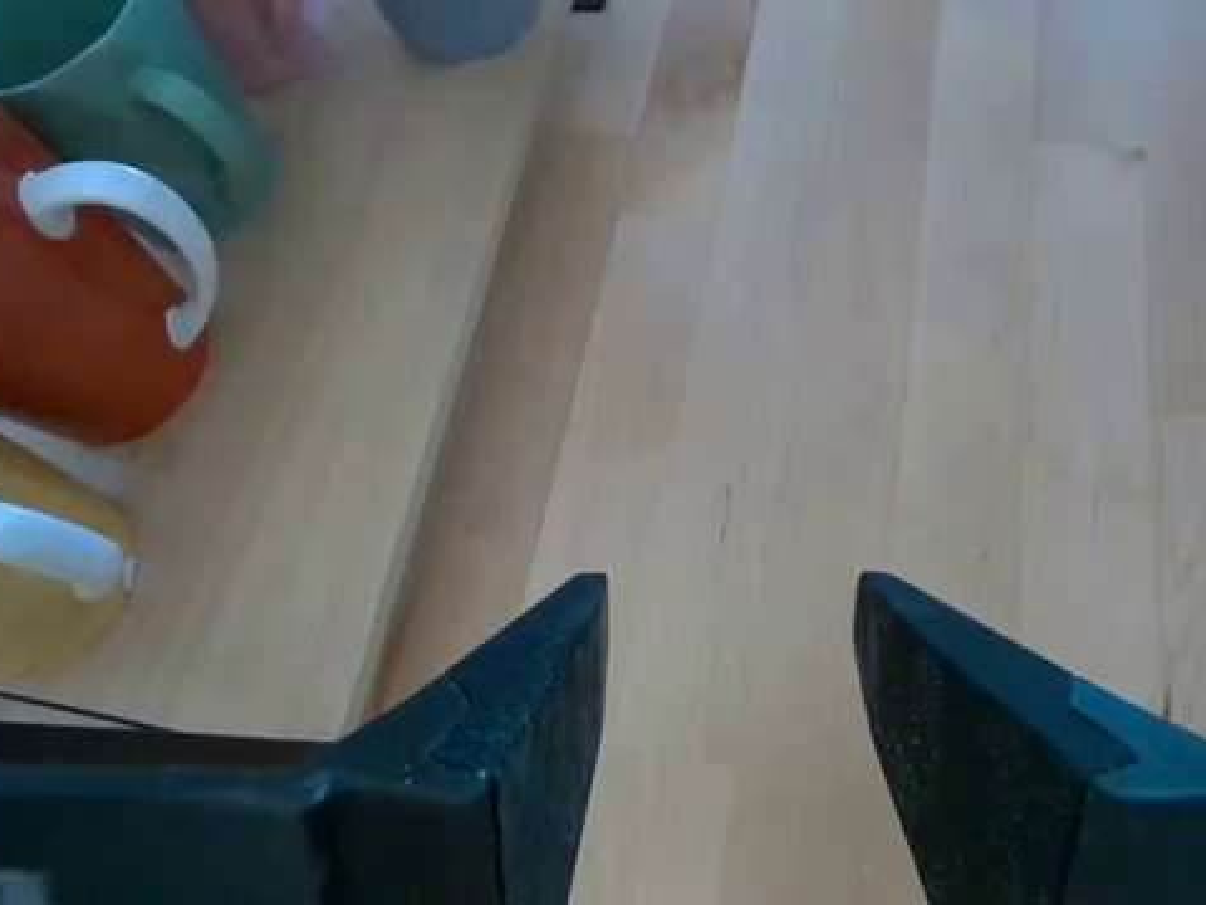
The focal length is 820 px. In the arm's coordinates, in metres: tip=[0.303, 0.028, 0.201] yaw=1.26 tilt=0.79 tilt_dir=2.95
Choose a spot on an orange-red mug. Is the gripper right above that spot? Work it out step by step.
Orange-red mug: pixel (18, 287)
Going straight down, the gripper lands at: (752, 753)
Gap right in the picture: about -0.215 m
Gap up in the picture: about 0.124 m
Picture right, in the arm's axes = (cos(yaw), sin(yaw)) = (cos(1.26), sin(1.26)) = (0.306, 0.952)
Picture up, in the arm's axes = (-sin(yaw), cos(yaw)) = (-0.952, 0.306)
Move = gap right * picture right + gap up * picture up = -0.215 * (0.306, 0.952) + 0.124 * (-0.952, 0.306) = (-0.184, -0.167) m
Goal = tip + move = (0.303, 0.028) + (-0.184, -0.167) = (0.119, -0.139) m
Length of the move = sqrt((-0.184)^2 + (-0.167)^2) = 0.248 m
Lined up (within 0.02 m)? 0.248 >= 0.02, so no
